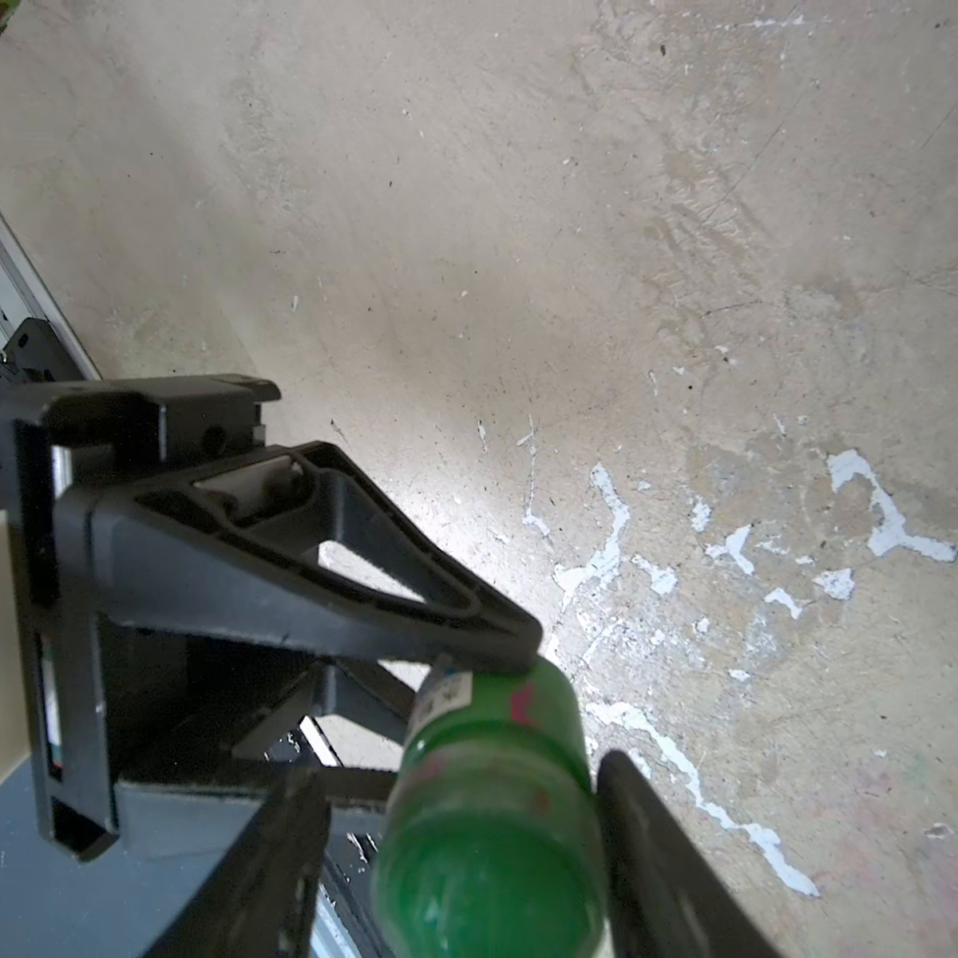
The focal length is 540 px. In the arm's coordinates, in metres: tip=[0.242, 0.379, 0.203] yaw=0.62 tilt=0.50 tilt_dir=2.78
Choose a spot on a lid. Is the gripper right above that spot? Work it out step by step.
Lid: at (490, 871)
Spot straight below the gripper: (460, 785)
Offset right in the picture ≈ 0.010 m
Offset up in the picture ≈ 0.002 m
Picture right, in the arm's axes = (cos(yaw), sin(yaw)) = (cos(0.62), sin(0.62)) = (0.814, 0.581)
Picture up, in the arm's axes = (-sin(yaw), cos(yaw)) = (-0.581, 0.814)
Move = offset right * picture right + offset up * picture up = 0.010 * (0.814, 0.581) + 0.002 * (-0.581, 0.814) = (0.007, 0.007) m
Goal = tip + move = (0.242, 0.379) + (0.007, 0.007) = (0.249, 0.386) m
Distance to move = sqrt(0.007^2 + 0.007^2) = 0.010 m
Lined up (within 0.02 m)? 0.010 < 0.02, so yes
